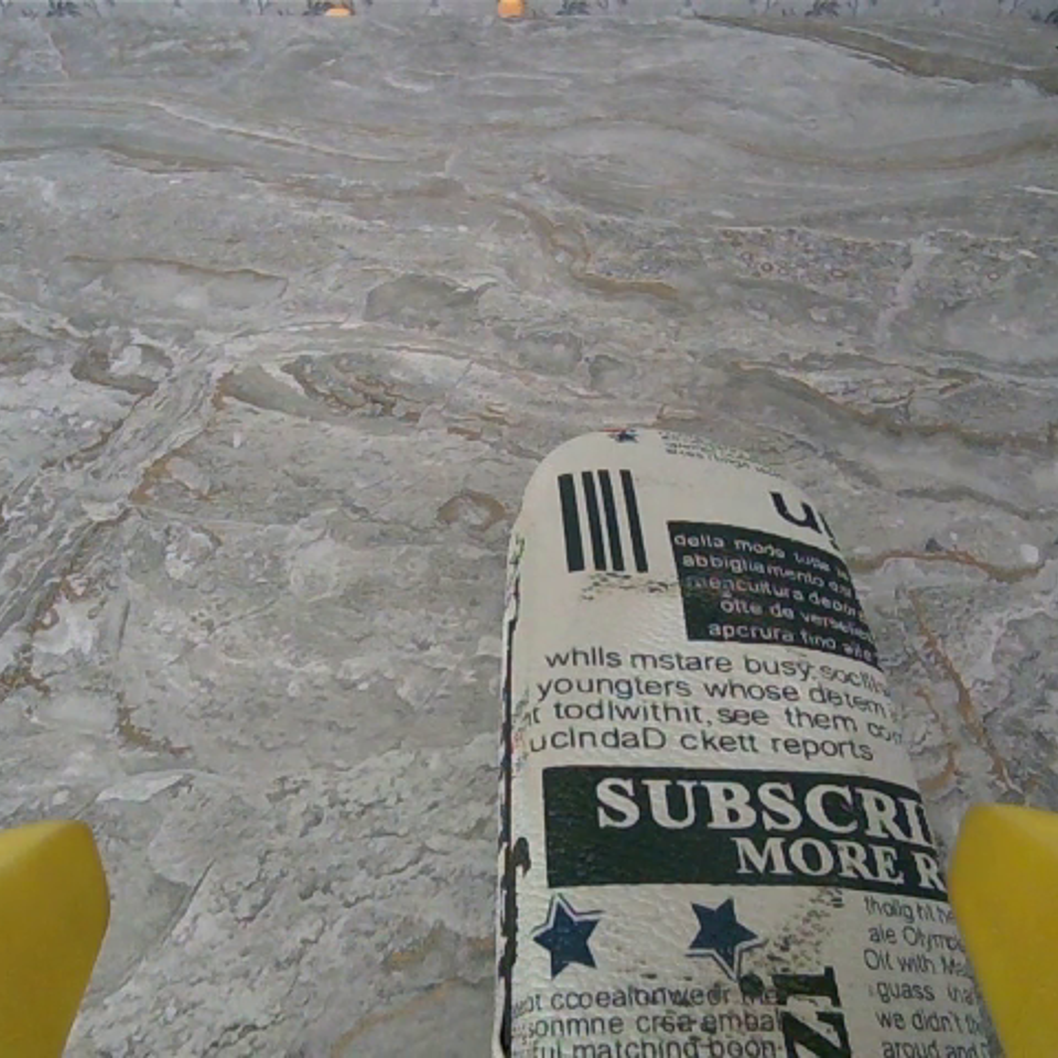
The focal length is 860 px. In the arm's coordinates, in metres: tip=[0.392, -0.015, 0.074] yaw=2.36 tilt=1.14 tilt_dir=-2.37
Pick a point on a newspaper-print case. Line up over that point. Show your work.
Newspaper-print case: pixel (737, 816)
Spot straight below the gripper: (526, 913)
Gap right in the image ≈ 0.029 m
Gap up in the image ≈ 0.010 m
Image right, in the arm's axes = (cos(yaw), sin(yaw)) = (cos(2.36), sin(2.36)) = (-0.710, 0.704)
Image up, in the arm's axes = (-sin(yaw), cos(yaw)) = (-0.704, -0.710)
Move = gap right × image right + gap up × image up = 0.029 × (-0.710, 0.704) + 0.010 × (-0.704, -0.710) = (-0.028, 0.013) m
Goal = tip + move = (0.392, -0.015) + (-0.028, 0.013) = (0.364, -0.002) m
Length of the move = √((-0.028)² + 0.013²) = 0.031 m
Lined up before moving (within 0.02 m)? 0.031 ≥ 0.02, so no
